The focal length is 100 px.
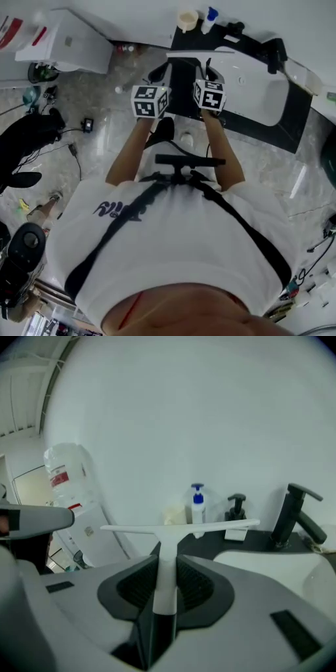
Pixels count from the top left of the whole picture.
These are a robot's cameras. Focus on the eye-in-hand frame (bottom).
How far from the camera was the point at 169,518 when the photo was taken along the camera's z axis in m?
0.314

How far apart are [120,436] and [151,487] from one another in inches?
10.39

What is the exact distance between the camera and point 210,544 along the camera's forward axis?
288 millimetres

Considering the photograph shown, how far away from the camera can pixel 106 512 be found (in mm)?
663

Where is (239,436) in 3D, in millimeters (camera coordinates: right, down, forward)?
(193, -180, 201)

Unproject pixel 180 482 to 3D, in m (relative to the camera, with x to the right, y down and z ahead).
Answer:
(0.045, -0.074, 0.338)

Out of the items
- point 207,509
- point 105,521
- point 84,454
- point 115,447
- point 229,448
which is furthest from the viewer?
point 105,521

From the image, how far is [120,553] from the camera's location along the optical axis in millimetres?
809

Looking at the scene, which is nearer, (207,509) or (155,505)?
(207,509)

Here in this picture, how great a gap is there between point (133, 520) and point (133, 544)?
0.850ft

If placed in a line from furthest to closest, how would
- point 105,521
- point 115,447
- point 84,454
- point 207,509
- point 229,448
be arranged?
point 105,521
point 84,454
point 115,447
point 207,509
point 229,448

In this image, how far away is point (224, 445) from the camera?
230 millimetres

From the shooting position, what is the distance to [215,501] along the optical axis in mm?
316

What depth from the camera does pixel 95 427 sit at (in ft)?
1.237

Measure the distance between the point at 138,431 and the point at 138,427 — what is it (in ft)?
0.048

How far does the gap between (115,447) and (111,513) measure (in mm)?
436

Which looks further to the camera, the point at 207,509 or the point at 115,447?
the point at 115,447

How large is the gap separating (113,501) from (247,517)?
672 millimetres

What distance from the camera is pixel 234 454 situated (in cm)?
23.0

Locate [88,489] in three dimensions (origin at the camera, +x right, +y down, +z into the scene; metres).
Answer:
(-0.571, -0.106, 0.592)

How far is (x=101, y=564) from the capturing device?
646mm

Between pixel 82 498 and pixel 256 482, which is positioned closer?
pixel 256 482

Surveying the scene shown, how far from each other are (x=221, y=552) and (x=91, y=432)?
82.8 centimetres
